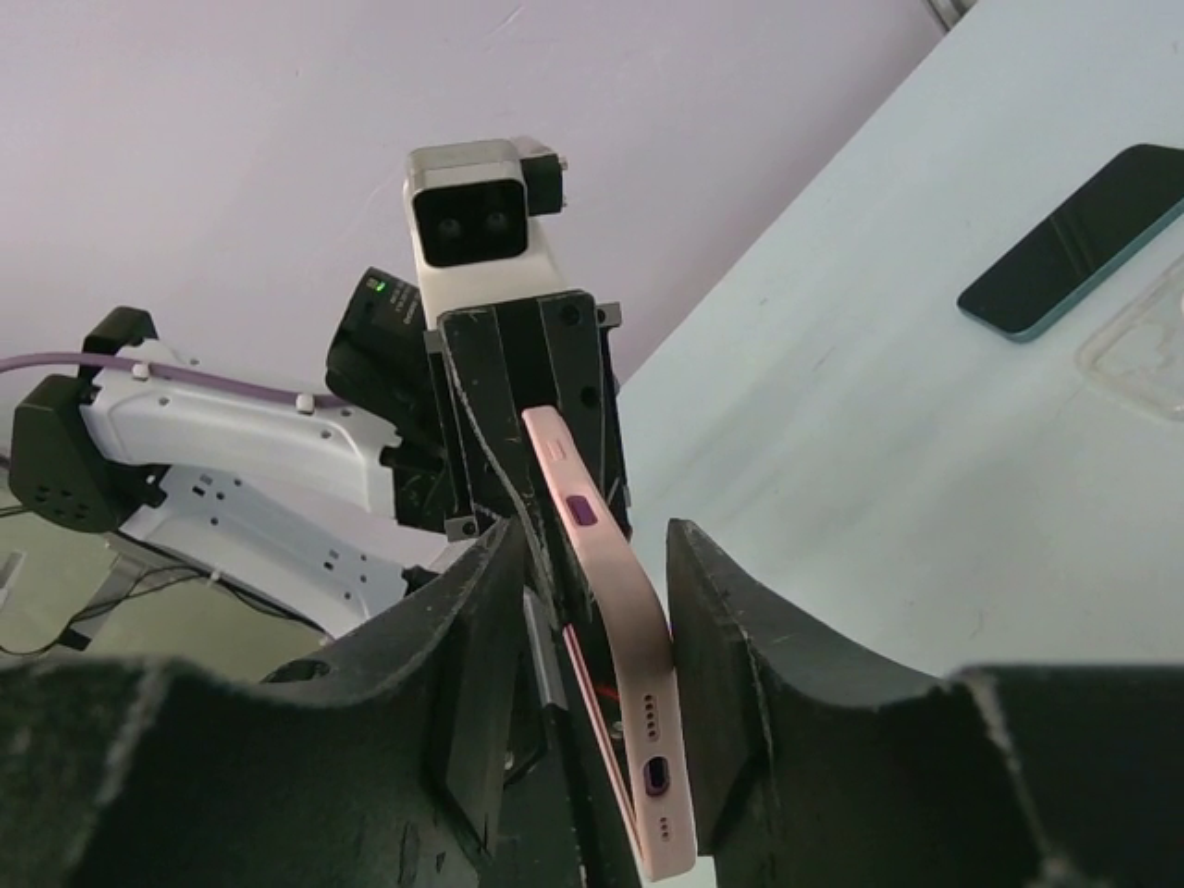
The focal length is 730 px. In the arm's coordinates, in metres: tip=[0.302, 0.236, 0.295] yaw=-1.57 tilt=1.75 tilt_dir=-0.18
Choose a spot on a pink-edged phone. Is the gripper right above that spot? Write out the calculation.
Pink-edged phone: at (659, 818)
Where the gripper would land: (620, 549)
Error right in the picture ≈ -0.024 m (measured parallel to the ground, though from here the point appears right of the landing spot)
Error up in the picture ≈ -0.035 m
Picture right, in the arm's axes = (cos(yaw), sin(yaw)) = (cos(-1.57), sin(-1.57)) = (0.001, -1.000)
Picture up, in the arm's axes = (-sin(yaw), cos(yaw)) = (1.000, 0.001)
Move = error right * picture right + error up * picture up = -0.024 * (0.001, -1.000) + (-0.035) * (1.000, 0.001) = (-0.035, 0.024) m
Target = tip + move = (0.302, 0.236) + (-0.035, 0.024) = (0.267, 0.260) m
Distance to move = sqrt((-0.035)^2 + 0.024^2) = 0.042 m
Lined up (within 0.02 m)? 0.042 >= 0.02, so no
